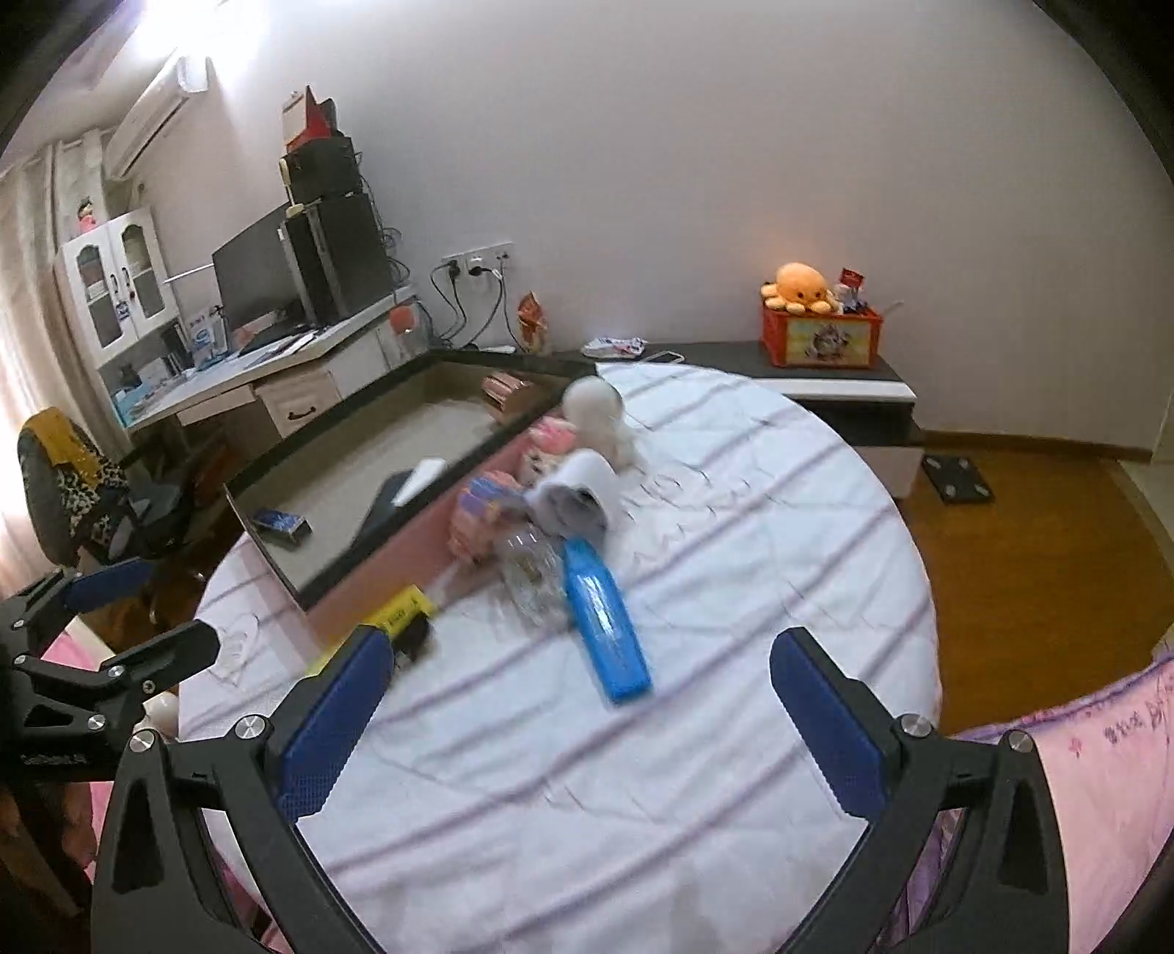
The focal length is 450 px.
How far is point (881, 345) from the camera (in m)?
1.18
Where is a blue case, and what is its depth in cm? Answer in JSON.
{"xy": [593, 594], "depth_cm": 22.9}
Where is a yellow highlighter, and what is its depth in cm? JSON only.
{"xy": [409, 604], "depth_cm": 24.7}
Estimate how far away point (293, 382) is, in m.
1.01
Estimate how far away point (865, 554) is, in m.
0.23
